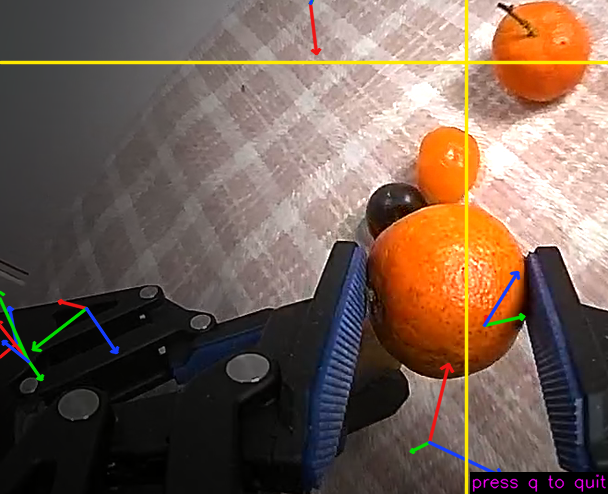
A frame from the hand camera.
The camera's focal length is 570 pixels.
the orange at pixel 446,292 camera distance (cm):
11
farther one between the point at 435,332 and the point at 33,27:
point at 33,27
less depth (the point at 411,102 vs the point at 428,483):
point at 428,483
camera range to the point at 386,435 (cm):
19
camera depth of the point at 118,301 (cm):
19
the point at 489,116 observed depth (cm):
21
